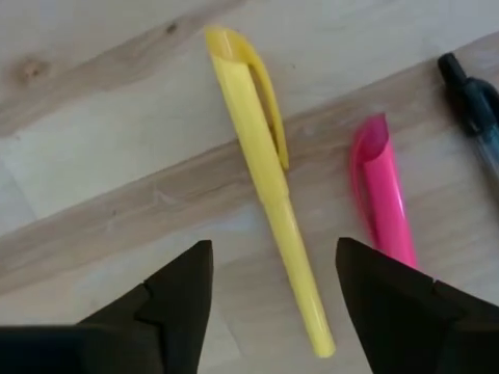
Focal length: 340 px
In a NumPy image array indexed as img[row, col] with row 0 at the top, is the row index of the dark pen located at 475,100 smaller than that of the pink pen located at 374,170? Format: JSON
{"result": "yes"}
For a loop over y counting up from 0 in top-left-origin pixel coordinates, which is reached first, the dark pen located at 475,100 or the pink pen located at 374,170? Format: JSON
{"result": "the dark pen"}
If the camera photo were rotated 180 degrees, which side of the yellow pen located at 235,58 would the dark pen located at 475,100 appear on: left or right? Format: JSON
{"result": "left"}
Turned a quarter turn counterclockwise, would the pink pen located at 374,170 sit above the dark pen located at 475,100 in the picture? Format: JSON
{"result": "no"}
Turned a quarter turn counterclockwise, would the pink pen located at 374,170 sit above the yellow pen located at 235,58 in the picture? Format: JSON
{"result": "yes"}
